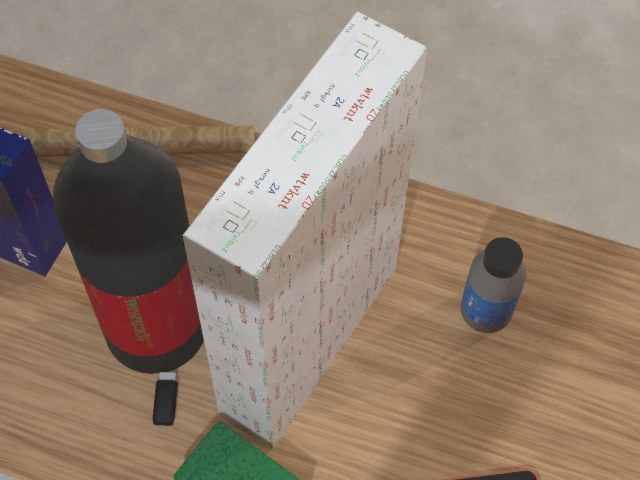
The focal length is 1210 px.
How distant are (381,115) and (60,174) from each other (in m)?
0.226

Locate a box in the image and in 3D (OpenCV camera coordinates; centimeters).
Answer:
[307, 228], at (-0.8, -0.7, 73.8)

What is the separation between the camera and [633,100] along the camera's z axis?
1.928 m

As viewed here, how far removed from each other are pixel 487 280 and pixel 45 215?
0.367 meters

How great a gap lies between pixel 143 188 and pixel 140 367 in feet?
0.835

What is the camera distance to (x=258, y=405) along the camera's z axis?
2.969ft

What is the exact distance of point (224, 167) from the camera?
110.7 centimetres

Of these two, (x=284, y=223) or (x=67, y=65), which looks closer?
(x=284, y=223)

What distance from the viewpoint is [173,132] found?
109.4 centimetres

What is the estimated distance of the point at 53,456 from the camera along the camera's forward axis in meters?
0.982

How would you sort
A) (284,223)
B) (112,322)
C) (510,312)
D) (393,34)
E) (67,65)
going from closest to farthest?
1. (284,223)
2. (393,34)
3. (112,322)
4. (510,312)
5. (67,65)

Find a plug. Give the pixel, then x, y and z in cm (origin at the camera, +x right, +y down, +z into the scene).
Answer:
(165,399), at (-12.7, 13.1, 99.5)

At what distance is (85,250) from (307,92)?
193mm

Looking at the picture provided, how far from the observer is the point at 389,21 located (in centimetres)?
199.6

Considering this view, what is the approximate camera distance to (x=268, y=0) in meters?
2.014

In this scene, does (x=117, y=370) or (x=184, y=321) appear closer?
(x=184, y=321)

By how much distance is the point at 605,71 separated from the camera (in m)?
1.953

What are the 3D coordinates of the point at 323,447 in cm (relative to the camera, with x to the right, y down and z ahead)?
(0.3, 16.9, 98.7)

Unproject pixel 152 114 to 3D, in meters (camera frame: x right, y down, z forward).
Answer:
(-0.157, -0.117, 1.133)
